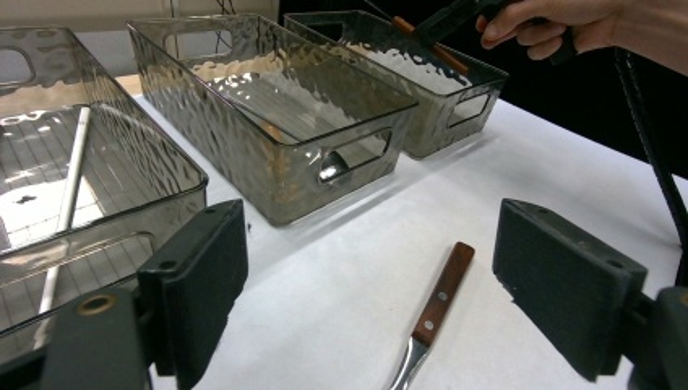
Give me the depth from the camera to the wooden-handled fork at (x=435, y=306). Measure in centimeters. 23.2 cm
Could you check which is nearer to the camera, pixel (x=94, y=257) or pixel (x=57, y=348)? pixel (x=57, y=348)
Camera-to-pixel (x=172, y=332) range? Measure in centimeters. 6.5 cm
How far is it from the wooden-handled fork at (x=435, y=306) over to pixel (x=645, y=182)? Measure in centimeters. 38.7 cm
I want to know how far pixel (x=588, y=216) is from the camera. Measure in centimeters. 35.9 cm
